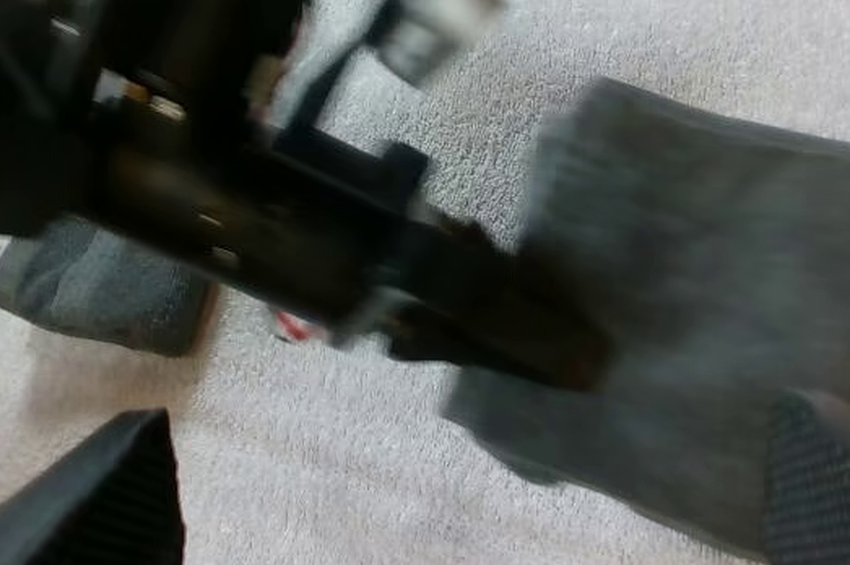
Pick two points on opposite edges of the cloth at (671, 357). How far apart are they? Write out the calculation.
True size ≈ 16.9 cm
Endpoints: (621, 499), (754, 125)
Size in the image = √((754 − 621)² + (499 − 125)²) = 397 px
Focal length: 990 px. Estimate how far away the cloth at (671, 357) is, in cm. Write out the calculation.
Distance = focal length × true size / size in the image = 990 × 16.9 / 397 = 42.1 cm
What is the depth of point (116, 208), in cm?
29.6
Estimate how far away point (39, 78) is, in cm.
26.6
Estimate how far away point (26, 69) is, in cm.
26.4
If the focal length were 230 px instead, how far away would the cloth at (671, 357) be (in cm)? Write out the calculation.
Distance = focal length × true size / size in the image = 230 × 16.9 / 397 = 9.8 cm
